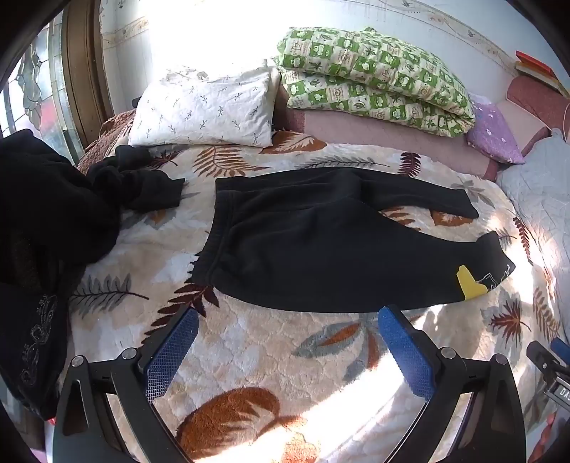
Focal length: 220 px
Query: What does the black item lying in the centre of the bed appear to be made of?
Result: Fabric
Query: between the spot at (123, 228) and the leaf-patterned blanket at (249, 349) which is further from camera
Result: the spot at (123, 228)
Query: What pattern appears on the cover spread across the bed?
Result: Brown and grey leaves
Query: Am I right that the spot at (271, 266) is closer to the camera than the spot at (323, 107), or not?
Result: yes
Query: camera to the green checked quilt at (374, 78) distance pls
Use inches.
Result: 13.2 inches
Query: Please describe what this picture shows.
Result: A black garment is spread out on a bed in front of the open jaws of a gripper, with a pillow and folded bedding at the back and more dark clothing to the left.
